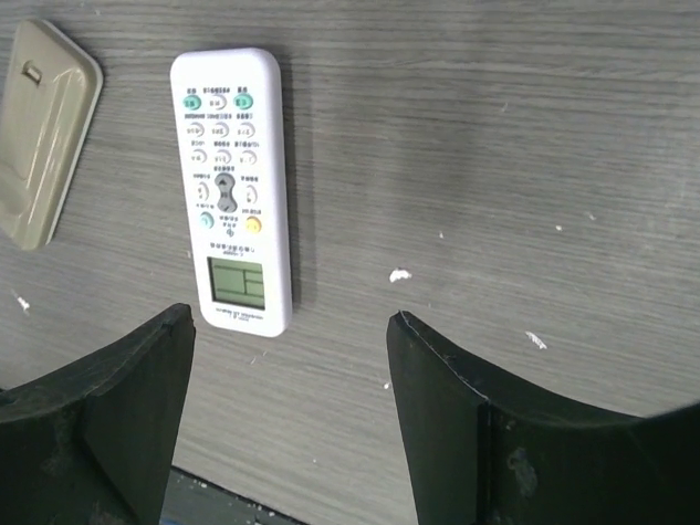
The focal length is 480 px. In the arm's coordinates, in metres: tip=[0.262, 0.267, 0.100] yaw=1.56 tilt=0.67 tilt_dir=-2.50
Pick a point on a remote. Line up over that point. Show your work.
Remote: at (226, 80)
Going straight down, the gripper lands at: (371, 245)
Error right in the picture ≈ -0.058 m
Error up in the picture ≈ 0.070 m
Picture right, in the arm's axes = (cos(yaw), sin(yaw)) = (cos(1.56), sin(1.56)) = (0.011, 1.000)
Picture up, in the arm's axes = (-sin(yaw), cos(yaw)) = (-1.000, 0.011)
Move = error right × picture right + error up × picture up = -0.058 × (0.011, 1.000) + 0.070 × (-1.000, 0.011) = (-0.071, -0.057) m
Target = tip + move = (0.262, 0.267) + (-0.071, -0.057) = (0.191, 0.210) m
Distance to move = √((-0.071)² + (-0.057)²) = 0.091 m
Lined up before the move (within 0.02 m)? 0.091 ≥ 0.02, so no
